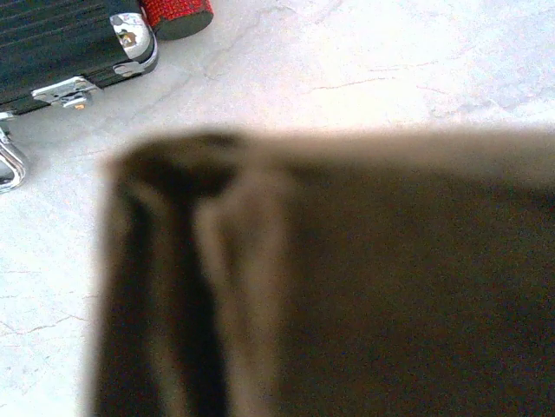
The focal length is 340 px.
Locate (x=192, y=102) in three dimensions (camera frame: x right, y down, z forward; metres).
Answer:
(-0.054, -0.072, 0.228)

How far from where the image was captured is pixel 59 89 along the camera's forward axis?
0.563 feet

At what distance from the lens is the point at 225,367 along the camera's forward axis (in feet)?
0.240

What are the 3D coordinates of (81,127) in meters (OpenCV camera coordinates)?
(-0.123, -0.053, 0.218)

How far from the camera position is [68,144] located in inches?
8.59

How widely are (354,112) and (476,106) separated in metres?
0.103

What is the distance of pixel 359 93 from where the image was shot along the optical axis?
0.248 meters

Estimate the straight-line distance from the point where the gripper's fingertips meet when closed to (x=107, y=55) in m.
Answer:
0.151

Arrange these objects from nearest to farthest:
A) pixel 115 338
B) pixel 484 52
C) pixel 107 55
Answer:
pixel 107 55 → pixel 115 338 → pixel 484 52

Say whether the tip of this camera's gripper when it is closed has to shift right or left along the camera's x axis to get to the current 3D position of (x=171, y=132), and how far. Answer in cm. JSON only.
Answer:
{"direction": "left", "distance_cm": 6.9}

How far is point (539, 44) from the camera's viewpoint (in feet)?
0.882

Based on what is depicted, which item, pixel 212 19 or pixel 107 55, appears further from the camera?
pixel 212 19

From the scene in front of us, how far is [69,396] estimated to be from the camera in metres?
0.241

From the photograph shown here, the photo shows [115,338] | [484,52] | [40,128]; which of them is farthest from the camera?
[484,52]

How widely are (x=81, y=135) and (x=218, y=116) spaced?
0.293 feet

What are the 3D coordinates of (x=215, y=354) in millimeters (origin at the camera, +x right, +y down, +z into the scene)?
(-12, 31, 74)

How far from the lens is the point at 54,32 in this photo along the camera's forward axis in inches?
5.95

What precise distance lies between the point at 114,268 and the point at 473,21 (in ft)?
1.052

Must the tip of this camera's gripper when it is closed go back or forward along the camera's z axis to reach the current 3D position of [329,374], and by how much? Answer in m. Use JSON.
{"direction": "back", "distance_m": 0.021}

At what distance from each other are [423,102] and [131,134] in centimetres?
21.4

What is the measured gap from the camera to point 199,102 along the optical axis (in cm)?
22.9

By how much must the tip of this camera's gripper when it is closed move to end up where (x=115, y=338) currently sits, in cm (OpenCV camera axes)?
(-11.0, 5.4, 14.2)

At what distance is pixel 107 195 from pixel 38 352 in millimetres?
120

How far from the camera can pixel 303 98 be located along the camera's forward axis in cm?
24.1

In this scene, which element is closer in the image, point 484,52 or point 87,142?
point 87,142

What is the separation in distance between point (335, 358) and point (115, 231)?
7.92 inches

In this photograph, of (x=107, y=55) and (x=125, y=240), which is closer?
(x=107, y=55)
